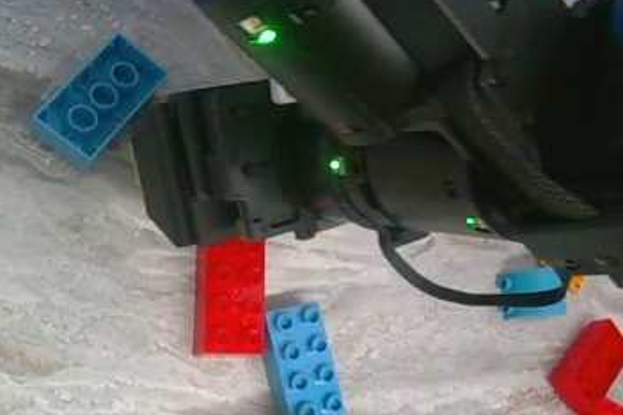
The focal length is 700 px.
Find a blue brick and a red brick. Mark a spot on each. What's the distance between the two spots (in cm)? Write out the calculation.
Blue brick: at (304, 364), depth ≈ 36.7 cm
Red brick: at (228, 295), depth ≈ 35.3 cm
Offset in the image plane ≈ 5.2 cm
Depth offset = 36.7 − 35.3 = 1.4 cm
Straight-line distance = √(offset in the image plane² + depth offset²) = √(5.2² + 1.4²) = 5.4 cm
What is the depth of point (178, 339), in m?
0.35
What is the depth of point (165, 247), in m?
0.36
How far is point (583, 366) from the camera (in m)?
0.47
